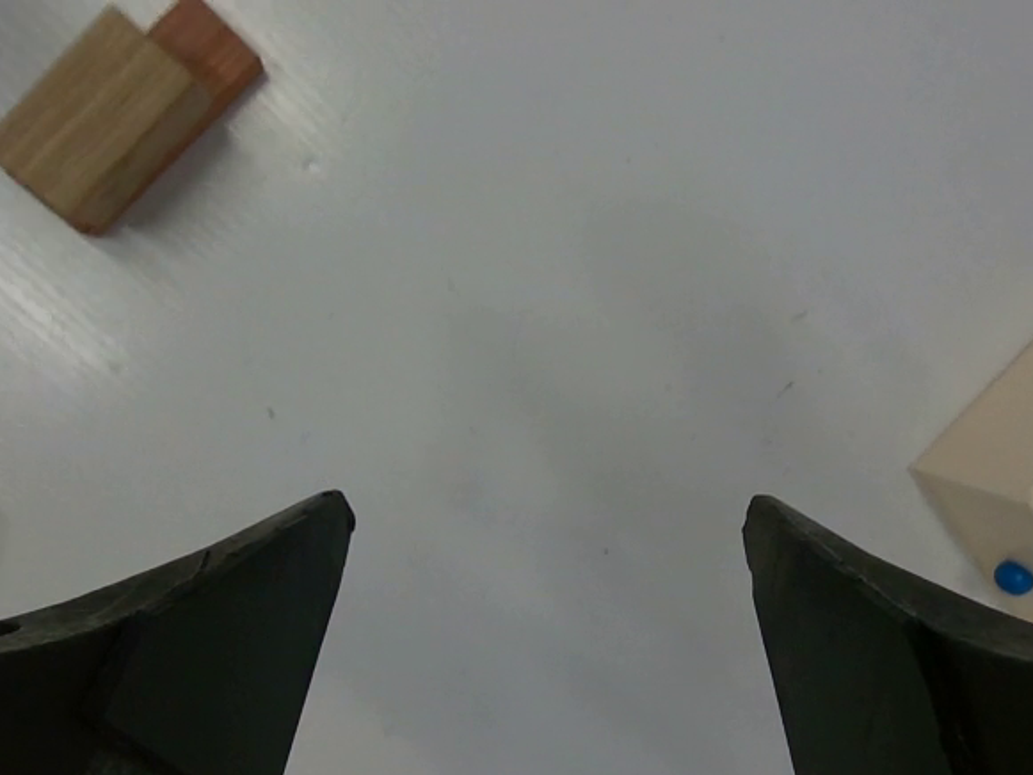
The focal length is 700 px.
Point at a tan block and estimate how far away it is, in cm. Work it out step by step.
Pixel: (98, 125)
Opposite edges: (35, 195), (164, 53)
Size in pixels = √((164 - 35)² + (195 - 53)²) = 192 px
Actual size ≈ 5.9 cm
Distance from the camera = focal length × actual size / size in pixels = 700 × 5.9 / 192 = 21.5 cm
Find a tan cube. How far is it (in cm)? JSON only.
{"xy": [1023, 479], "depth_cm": 32.9}
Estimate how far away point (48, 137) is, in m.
0.211
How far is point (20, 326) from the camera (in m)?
0.254
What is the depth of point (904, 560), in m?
0.397
